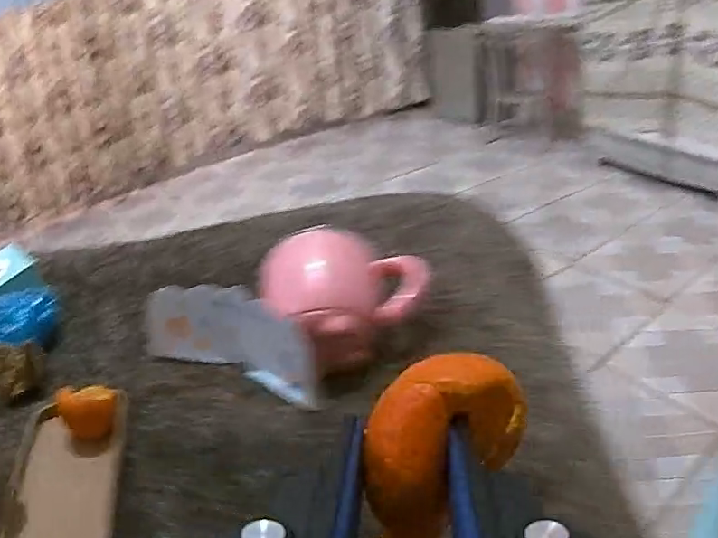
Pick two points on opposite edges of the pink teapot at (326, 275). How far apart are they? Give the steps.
Physical span ≈ 8.5 cm
Opposite edges: (285, 238), (383, 326)
Span in pixels = √((383 - 285)² + (326 - 238)²) = 132 px
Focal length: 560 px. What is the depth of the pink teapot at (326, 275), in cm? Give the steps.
Distance = focal length · physical span / span in pixels = 560 · 8.5 / 132 = 36.1 cm
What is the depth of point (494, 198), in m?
1.92
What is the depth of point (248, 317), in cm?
33.6
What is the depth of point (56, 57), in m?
1.89
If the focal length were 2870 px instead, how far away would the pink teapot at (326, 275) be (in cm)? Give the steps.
Distance = focal length · physical span / span in pixels = 2870 · 8.5 / 132 = 184.8 cm
